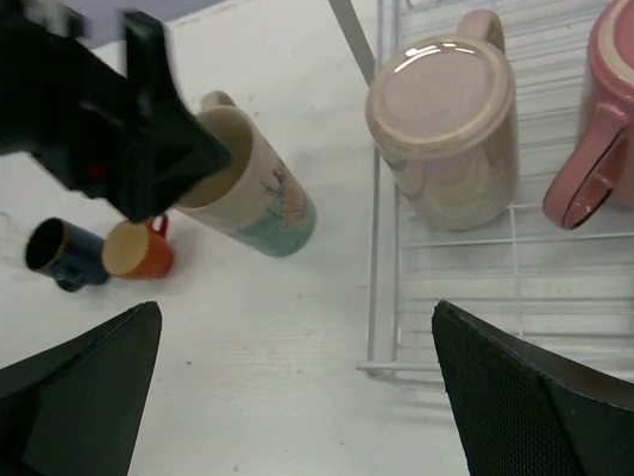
**Question:** Would the test x < width / 2 evaluate to true for the small dark blue mug seen at (62, 250)?
[A] no
[B] yes
**Answer:** [B] yes

**Question:** Tearing strips off a print of this image starting at its top, which of the pale pink cup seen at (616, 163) or the small dark blue mug seen at (62, 250) is torn away first?
[A] the pale pink cup
[B] the small dark blue mug
**Answer:** [A] the pale pink cup

**Question:** To stop the pale pink cup from being pushed sideways into the small orange mug seen at (138, 252), which side of the pale pink cup should a stopper go on, right or left, as the camera sees it?
[A] left
[B] right
**Answer:** [A] left

**Question:** Of the pale pink cup or the small orange mug seen at (138, 252), which would a right-moving sweep hit last?
[A] the pale pink cup
[B] the small orange mug
**Answer:** [A] the pale pink cup

**Question:** Within the frame, could more equal-width items be lined up side by side to the right of the small dark blue mug seen at (62, 250) than to its left?
[A] no
[B] yes
**Answer:** [B] yes

